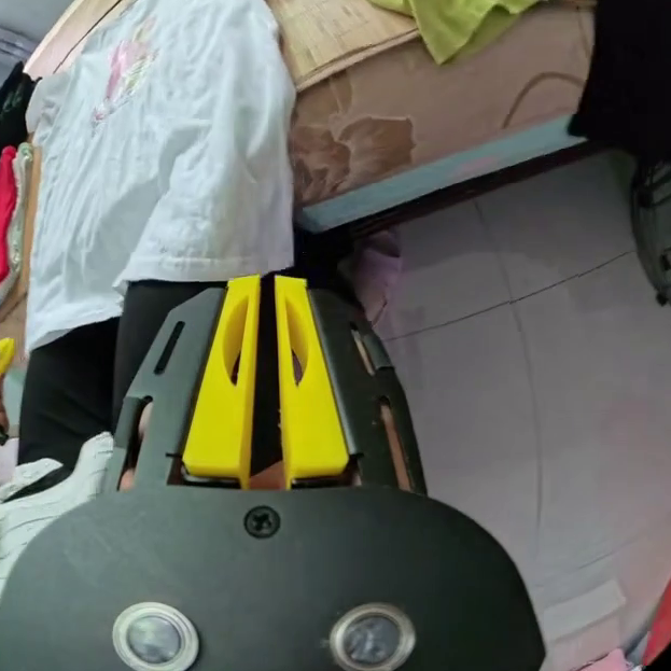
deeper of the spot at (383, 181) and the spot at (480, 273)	The spot at (480, 273).
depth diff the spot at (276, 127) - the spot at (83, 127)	-13.2 centimeters.
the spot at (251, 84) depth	25.3 centimeters.
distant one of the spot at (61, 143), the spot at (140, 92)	The spot at (61, 143).
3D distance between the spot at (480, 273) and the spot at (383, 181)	55.3 centimeters.
